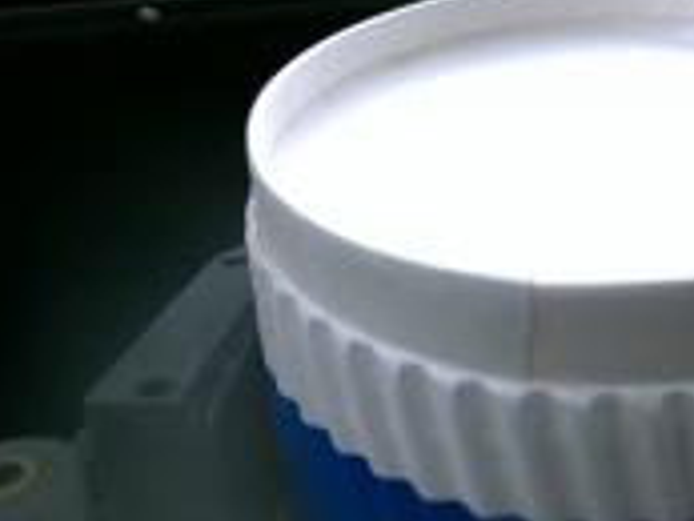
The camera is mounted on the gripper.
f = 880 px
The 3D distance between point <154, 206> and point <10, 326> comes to 23.5 cm.
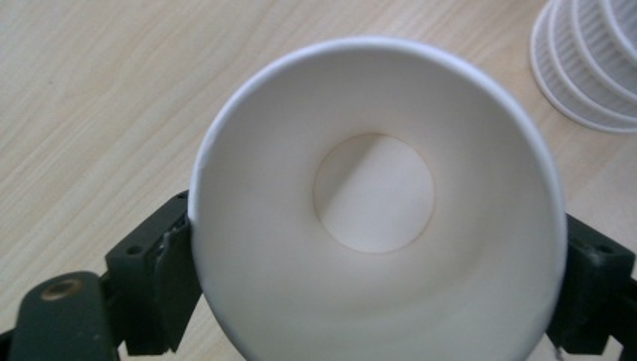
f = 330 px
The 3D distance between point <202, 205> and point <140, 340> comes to 2.9 cm.
